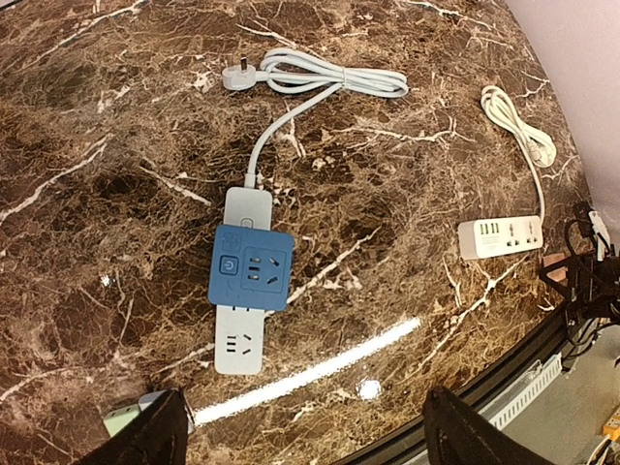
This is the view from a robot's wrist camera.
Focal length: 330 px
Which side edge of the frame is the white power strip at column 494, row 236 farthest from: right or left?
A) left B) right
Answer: A)
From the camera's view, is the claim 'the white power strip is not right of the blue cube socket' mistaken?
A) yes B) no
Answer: A)
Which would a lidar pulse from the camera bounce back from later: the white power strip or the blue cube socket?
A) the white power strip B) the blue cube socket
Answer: A)
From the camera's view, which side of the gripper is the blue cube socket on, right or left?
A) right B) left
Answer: B)
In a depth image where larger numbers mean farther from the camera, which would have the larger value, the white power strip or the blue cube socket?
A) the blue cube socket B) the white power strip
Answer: B)
